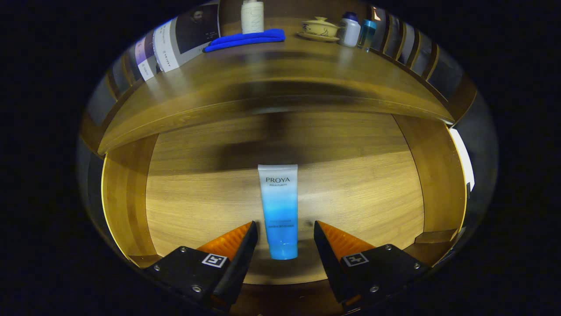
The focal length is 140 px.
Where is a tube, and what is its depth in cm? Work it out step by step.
Pixel: (280, 210)
Opposite edges: (263, 212), (298, 211)
Span in the image = sqrt((298 - 263)**2 + (212 - 211)**2) = 35 px
Physical span ~ 3.3 cm
Depth = focal length * physical span / span in the image = 140 * 3.3 / 35 = 13.2 cm
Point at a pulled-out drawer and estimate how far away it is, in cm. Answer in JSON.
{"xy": [359, 193], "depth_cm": 16.8}
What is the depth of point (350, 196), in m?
0.167
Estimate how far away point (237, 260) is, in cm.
7.5
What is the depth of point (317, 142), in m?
0.190
